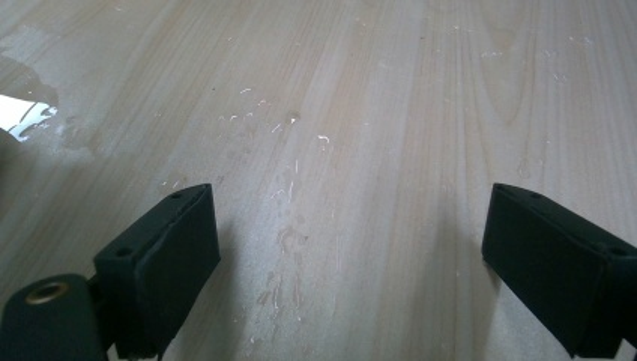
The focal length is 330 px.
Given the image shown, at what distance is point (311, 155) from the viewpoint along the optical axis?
0.386ft

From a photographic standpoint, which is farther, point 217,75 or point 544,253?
point 217,75

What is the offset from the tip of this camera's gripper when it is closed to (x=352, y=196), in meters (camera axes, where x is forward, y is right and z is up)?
(-0.003, 0.002, 0.002)

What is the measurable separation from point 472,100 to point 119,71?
0.147 m

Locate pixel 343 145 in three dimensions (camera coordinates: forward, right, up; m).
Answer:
(0.120, 0.009, 0.013)

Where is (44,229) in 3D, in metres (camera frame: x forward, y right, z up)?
(0.104, -0.088, -0.016)

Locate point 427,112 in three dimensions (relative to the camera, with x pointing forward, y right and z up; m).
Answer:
(0.128, 0.043, 0.027)

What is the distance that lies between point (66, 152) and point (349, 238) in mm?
106

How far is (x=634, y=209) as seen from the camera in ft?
0.358

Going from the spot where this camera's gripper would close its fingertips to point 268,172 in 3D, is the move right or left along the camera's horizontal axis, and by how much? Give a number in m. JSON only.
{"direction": "left", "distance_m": 0.027}

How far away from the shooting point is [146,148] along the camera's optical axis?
11.9 cm

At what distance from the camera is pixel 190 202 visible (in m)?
0.076

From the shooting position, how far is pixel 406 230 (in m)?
0.105

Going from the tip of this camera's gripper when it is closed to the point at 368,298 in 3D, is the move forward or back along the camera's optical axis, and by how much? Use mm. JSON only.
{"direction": "back", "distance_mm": 19}

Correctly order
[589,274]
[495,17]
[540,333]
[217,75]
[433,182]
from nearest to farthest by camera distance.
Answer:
1. [589,274]
2. [540,333]
3. [433,182]
4. [217,75]
5. [495,17]

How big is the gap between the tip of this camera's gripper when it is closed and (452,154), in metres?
0.043

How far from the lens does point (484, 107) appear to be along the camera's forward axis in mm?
129

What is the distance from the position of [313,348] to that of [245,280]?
0.089 ft

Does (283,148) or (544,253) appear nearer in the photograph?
(544,253)

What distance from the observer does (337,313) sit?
93 mm

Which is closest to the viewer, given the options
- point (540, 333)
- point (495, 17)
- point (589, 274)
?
point (589, 274)

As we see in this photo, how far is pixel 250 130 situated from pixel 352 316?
0.243ft

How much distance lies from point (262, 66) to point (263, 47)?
0.012 m

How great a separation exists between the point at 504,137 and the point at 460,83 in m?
0.030

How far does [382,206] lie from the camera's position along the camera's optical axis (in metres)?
0.109

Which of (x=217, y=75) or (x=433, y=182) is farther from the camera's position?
(x=217, y=75)

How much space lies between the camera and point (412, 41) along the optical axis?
147 millimetres
